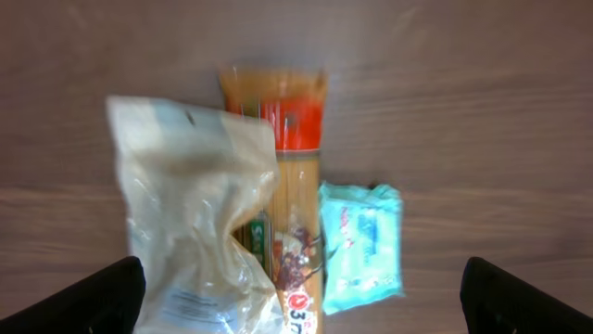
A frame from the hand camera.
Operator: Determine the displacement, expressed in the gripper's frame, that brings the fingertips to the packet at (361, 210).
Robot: right by 6.1 cm, down by 8.9 cm and forward by 16.9 cm
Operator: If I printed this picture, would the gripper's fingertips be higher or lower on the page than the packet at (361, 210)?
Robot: lower
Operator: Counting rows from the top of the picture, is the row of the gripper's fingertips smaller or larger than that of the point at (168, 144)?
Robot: larger
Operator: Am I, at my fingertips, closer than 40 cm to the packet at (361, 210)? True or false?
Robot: true
